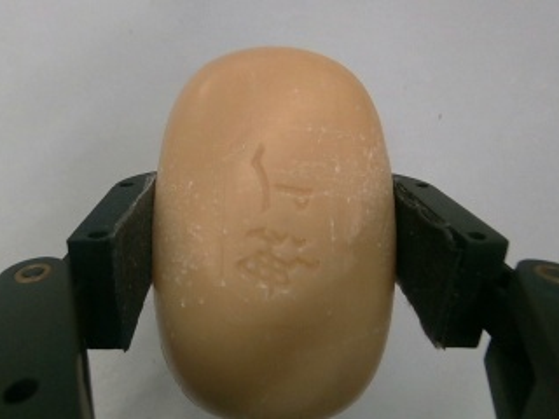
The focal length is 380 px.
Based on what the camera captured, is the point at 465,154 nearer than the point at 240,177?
No

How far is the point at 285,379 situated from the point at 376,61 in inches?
5.84

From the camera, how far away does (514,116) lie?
177 millimetres

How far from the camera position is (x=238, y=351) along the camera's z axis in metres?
0.074

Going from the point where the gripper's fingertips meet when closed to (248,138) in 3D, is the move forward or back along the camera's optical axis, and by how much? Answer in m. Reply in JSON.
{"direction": "back", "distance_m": 0.031}

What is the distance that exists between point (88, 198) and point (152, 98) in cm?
5.1

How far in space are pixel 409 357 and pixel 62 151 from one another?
163mm

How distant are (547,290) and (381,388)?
95 mm

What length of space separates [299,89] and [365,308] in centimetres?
4.8

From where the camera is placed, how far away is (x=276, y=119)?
0.077 m

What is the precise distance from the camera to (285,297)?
0.242 ft

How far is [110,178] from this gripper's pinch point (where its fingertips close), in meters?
0.079

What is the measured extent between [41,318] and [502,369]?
3.12 inches

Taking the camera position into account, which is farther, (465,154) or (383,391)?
(465,154)

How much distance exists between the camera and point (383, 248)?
85 mm

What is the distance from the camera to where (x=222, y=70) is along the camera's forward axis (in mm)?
84

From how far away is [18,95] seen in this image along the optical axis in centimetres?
15.6

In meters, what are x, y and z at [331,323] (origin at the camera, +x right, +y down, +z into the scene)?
(0.010, 0.023, 0.077)

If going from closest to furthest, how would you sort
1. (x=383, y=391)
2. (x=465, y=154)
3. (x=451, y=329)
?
(x=451, y=329) < (x=383, y=391) < (x=465, y=154)

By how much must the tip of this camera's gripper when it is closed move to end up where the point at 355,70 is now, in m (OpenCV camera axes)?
(0.039, -0.058, 0.067)

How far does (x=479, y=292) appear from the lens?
0.076m

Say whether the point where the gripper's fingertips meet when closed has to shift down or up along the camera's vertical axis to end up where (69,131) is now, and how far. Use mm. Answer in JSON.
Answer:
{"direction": "up", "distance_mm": 29}

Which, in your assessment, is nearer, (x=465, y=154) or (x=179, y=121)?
(x=179, y=121)

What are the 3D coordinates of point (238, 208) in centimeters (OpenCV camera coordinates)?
(-0.8, 0.0, 7.4)

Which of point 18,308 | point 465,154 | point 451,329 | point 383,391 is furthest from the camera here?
point 465,154

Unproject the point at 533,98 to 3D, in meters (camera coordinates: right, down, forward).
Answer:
(0.113, -0.050, 0.179)

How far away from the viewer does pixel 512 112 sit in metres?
0.177
